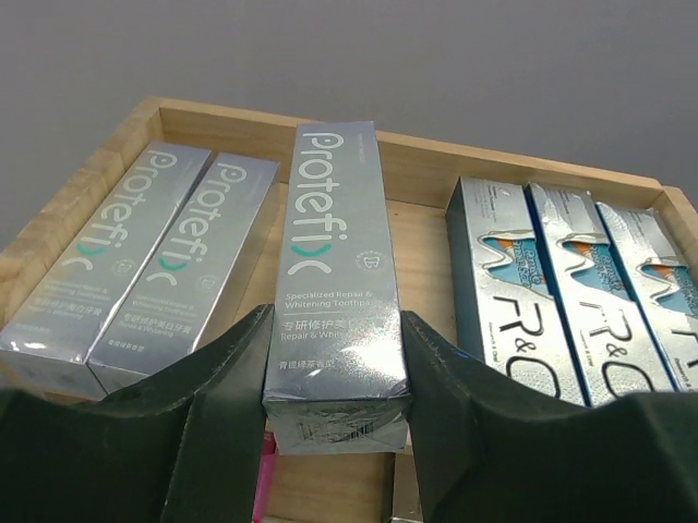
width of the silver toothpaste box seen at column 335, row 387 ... 0.040 m
